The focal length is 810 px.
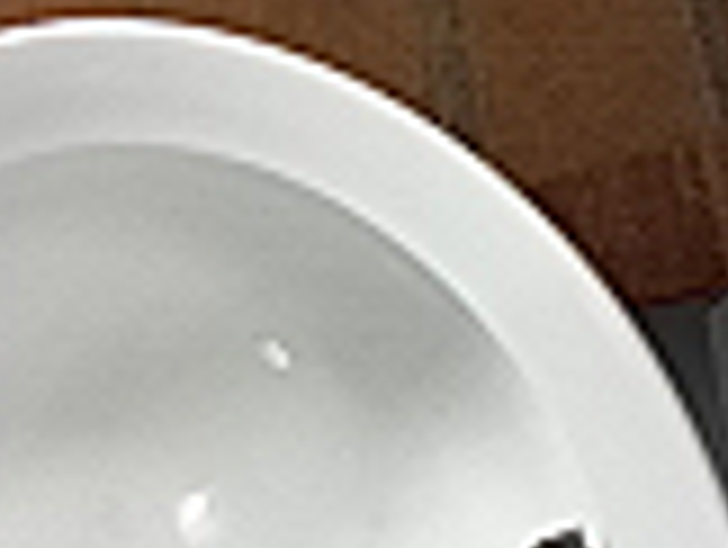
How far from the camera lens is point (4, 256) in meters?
0.19

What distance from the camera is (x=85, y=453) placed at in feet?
0.62

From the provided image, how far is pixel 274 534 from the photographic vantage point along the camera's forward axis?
7.21 inches

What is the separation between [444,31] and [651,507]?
91.9cm

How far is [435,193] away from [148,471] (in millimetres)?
87

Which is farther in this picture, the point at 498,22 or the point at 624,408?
the point at 498,22

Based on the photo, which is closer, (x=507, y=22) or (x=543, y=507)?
(x=543, y=507)

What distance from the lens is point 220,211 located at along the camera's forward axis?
0.18m

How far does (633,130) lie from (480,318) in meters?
0.71

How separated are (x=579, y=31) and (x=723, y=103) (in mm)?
194

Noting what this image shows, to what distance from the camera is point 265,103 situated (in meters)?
0.16

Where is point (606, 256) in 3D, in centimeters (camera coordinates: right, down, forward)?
(25.0, -1.8, 81.3)

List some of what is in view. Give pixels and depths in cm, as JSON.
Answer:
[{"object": "white bowl", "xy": [157, 381], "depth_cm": 18.9}]

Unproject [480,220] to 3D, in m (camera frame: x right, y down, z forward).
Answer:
(0.023, -0.010, 0.155)

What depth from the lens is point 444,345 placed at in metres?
0.17

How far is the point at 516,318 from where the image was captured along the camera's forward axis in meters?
0.16

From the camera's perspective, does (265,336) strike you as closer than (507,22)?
Yes

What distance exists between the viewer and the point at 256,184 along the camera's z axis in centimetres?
17.3
